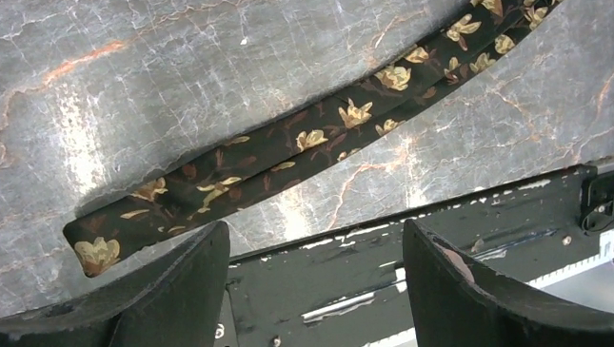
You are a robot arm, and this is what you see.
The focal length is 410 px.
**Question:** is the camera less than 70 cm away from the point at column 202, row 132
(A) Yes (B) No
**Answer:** A

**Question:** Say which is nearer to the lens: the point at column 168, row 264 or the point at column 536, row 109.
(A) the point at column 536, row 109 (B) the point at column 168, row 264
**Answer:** B

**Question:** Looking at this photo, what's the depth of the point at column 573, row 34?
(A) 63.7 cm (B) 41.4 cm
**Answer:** B

